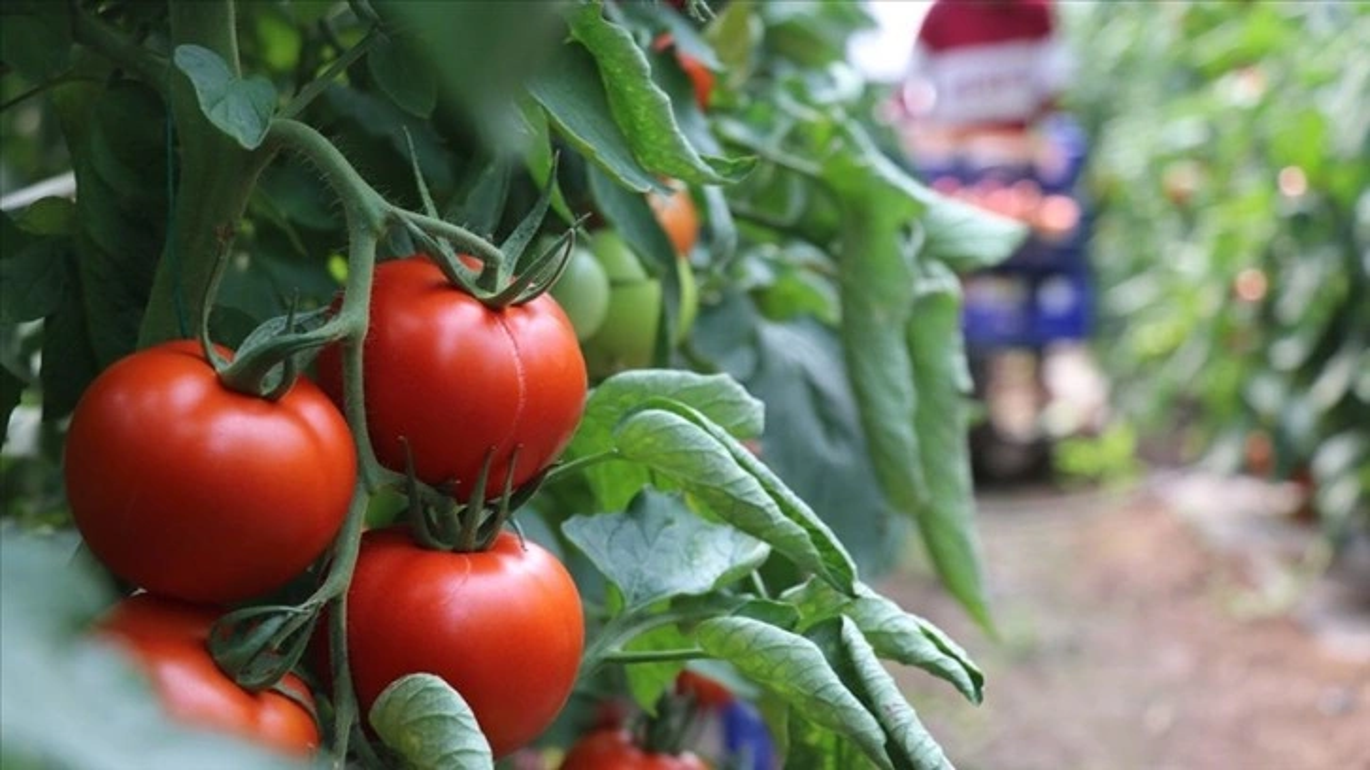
What's the 3D distance the green leaf @ (880,314) to the green unripe tomato @ (625,329)?
Answer: about 11 cm
Depth-wise, how much farther is the green leaf @ (880,314) than the tomato @ (204,476)?
Answer: about 34 cm
How far do you reckon the serrated leaf @ (906,363) is from the tomato calyx @ (467,516)?
Answer: about 33 cm
Between the tomato calyx @ (467,516) and the serrated leaf @ (906,363), which is at greater depth?
Answer: the serrated leaf
Depth to point (582,93), please.
Answer: about 66 cm
Please give distance of the tomato @ (204,476) from point (425,463).
Answer: about 6 cm
Check whether the distance from the camera to the green unripe tomato @ (625,329) exceeds 200 cm. Return a boolean.
Answer: false
In this picture, how far from the camera is point (85,306)?
Answer: about 70 cm
